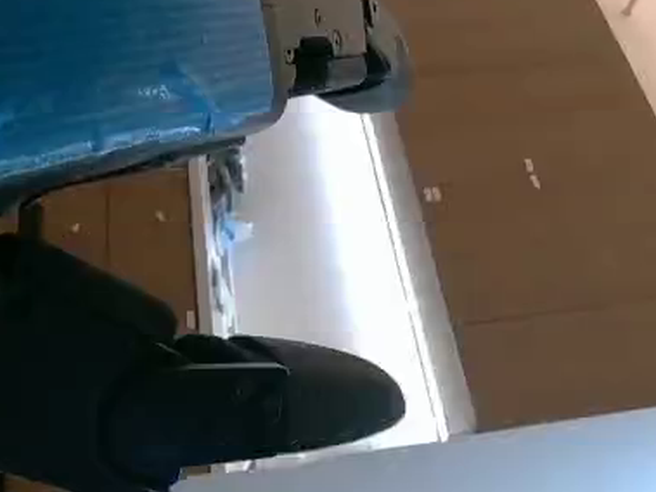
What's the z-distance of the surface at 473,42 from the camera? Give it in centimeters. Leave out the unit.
240.5
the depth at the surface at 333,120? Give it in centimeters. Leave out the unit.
268.7
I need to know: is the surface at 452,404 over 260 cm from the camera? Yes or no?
no
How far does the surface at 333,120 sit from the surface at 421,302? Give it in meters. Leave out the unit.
0.980
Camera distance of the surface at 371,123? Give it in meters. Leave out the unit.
2.421
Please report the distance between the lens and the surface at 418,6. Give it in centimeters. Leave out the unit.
250.4
